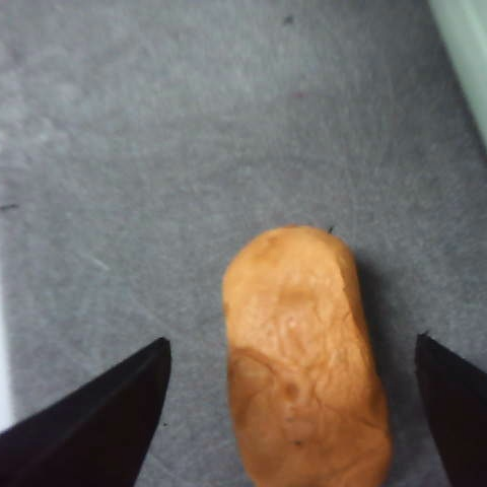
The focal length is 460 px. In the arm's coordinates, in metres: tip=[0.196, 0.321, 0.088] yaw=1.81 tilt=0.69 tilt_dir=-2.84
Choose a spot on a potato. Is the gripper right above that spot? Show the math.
Potato: pixel (309, 408)
Spot straight below the gripper: (297, 356)
Gap right in the image ≈ 0.004 m
Gap up in the image ≈ -0.014 m
Image right, in the arm's axes = (cos(yaw), sin(yaw)) = (cos(1.81), sin(1.81)) = (-0.237, 0.972)
Image up, in the arm's axes = (-sin(yaw), cos(yaw)) = (-0.972, -0.237)
Move = gap right × image right + gap up × image up = 0.004 × (-0.237, 0.972) + (-0.014) × (-0.972, -0.237) = (0.013, 0.007) m
Goal = tip + move = (0.196, 0.321) + (0.013, 0.007) = (0.209, 0.328) m
Distance to move = √(0.013² + 0.007²) = 0.015 m
Lined up (within 0.02 m)? 0.015 < 0.02, so yes
